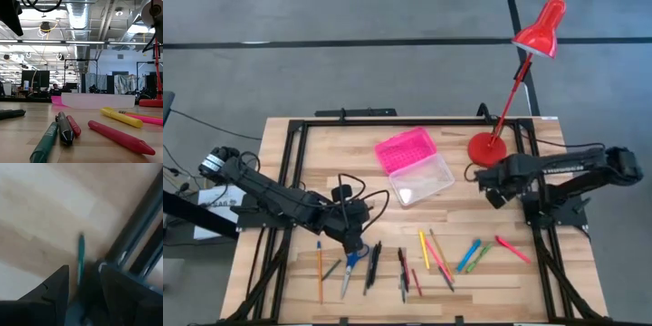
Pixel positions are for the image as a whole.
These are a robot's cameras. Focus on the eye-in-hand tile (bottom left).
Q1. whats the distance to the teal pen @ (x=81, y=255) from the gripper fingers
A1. My estimate: 8.5cm.

